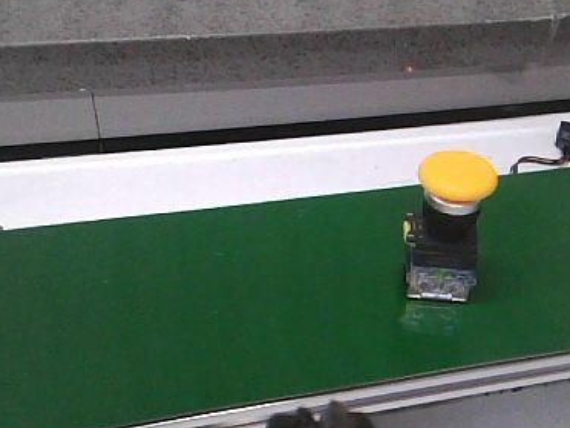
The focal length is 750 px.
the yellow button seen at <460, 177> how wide 3.8 cm
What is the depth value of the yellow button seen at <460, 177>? 35.9 cm
